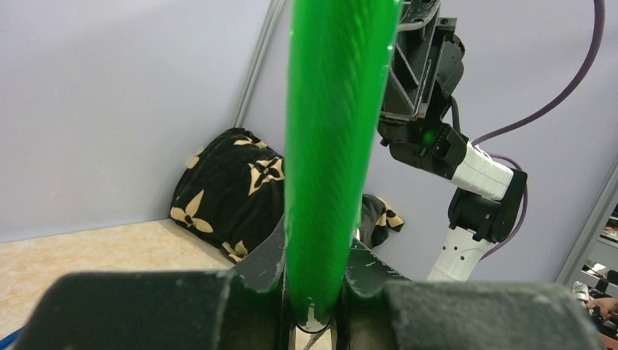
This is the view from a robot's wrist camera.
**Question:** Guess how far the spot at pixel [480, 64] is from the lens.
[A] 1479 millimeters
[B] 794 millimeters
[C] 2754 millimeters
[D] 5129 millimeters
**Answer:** [B] 794 millimeters

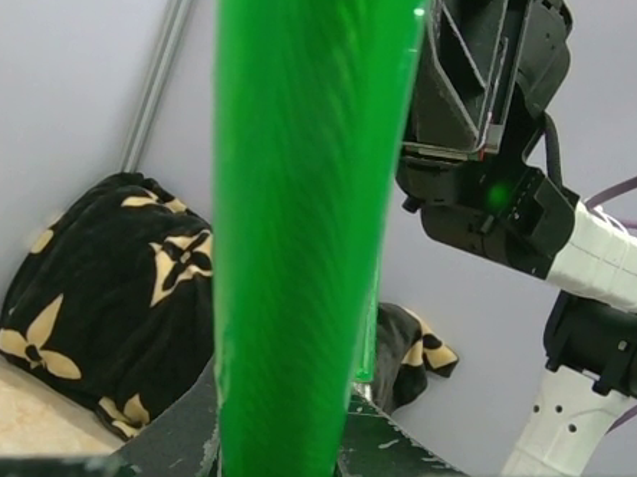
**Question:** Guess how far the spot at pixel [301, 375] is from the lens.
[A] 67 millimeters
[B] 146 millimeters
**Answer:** [A] 67 millimeters

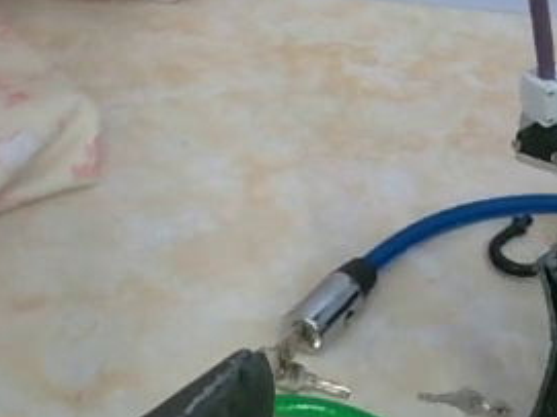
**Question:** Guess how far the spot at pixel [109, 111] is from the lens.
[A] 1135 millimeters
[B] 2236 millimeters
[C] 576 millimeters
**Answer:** [C] 576 millimeters

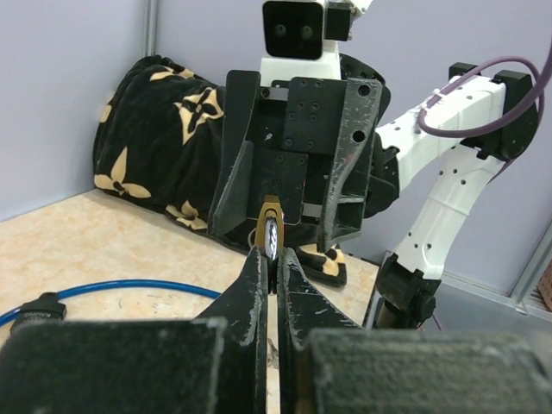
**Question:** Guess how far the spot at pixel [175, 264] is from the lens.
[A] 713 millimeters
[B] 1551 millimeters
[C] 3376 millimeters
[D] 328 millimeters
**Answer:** [A] 713 millimeters

